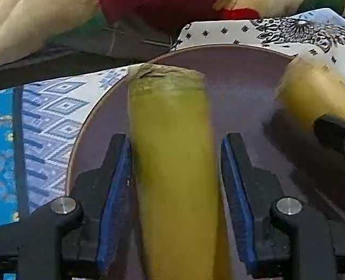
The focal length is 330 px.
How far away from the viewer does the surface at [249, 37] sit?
30 cm, roughly.
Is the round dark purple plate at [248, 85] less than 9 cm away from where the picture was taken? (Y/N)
N
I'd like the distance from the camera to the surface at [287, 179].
About 19 cm.
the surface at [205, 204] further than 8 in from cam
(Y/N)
N
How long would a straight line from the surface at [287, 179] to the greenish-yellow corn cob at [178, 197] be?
~10 cm
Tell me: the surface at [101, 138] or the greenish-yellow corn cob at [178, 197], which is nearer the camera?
the greenish-yellow corn cob at [178, 197]
